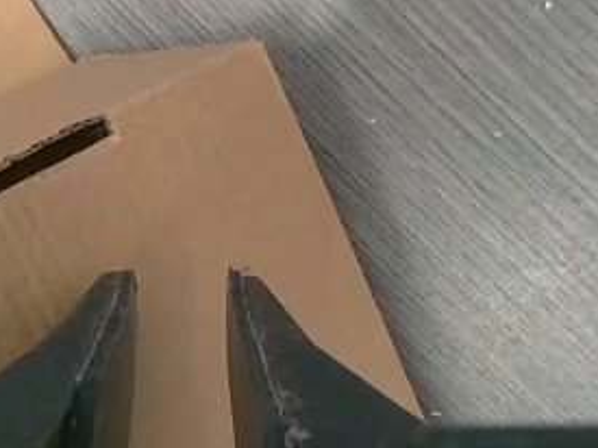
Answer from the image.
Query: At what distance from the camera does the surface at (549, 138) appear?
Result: It's 23cm away.
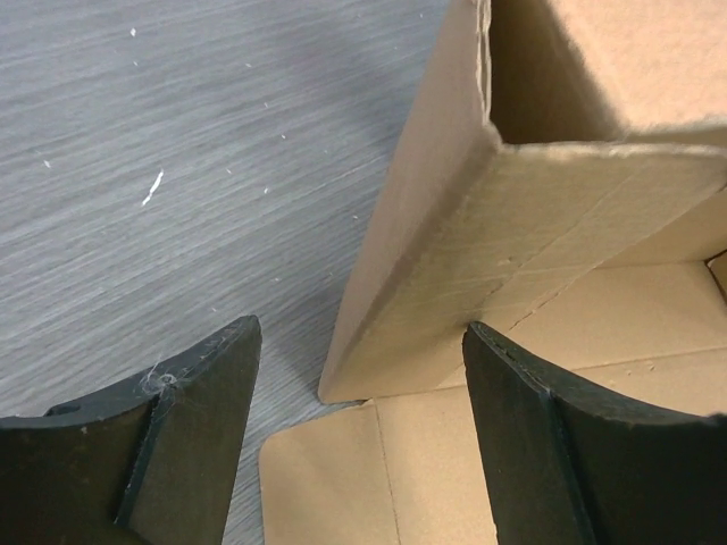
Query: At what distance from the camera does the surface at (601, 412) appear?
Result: It's 7cm away.
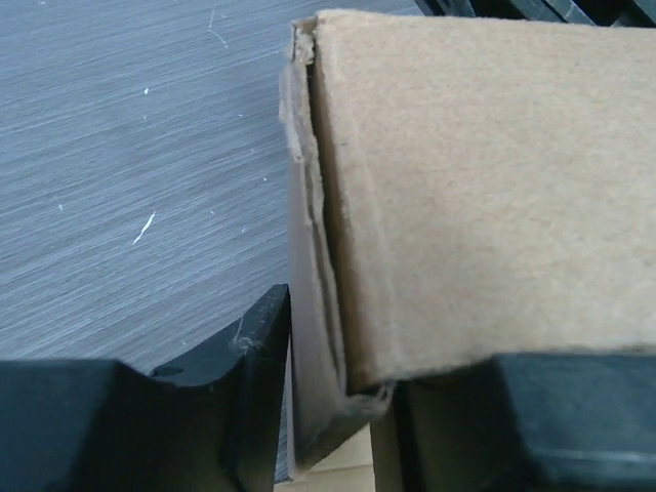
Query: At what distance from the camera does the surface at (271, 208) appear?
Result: It's 27cm away.
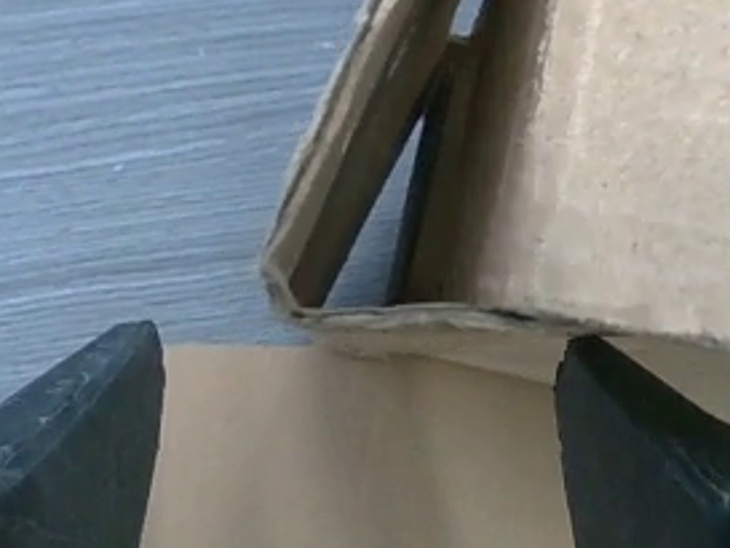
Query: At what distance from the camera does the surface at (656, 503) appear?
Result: It's 10cm away.
